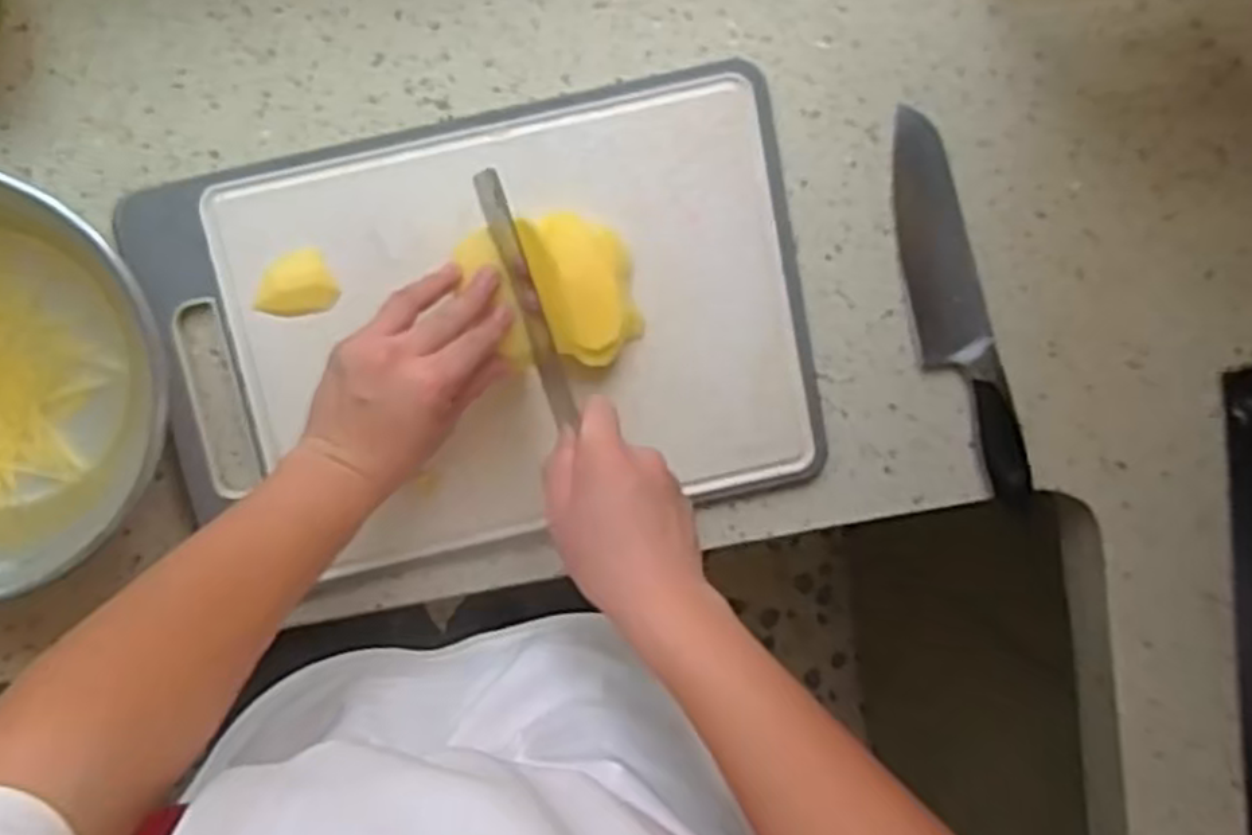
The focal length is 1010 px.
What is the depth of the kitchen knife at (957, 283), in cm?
68.3
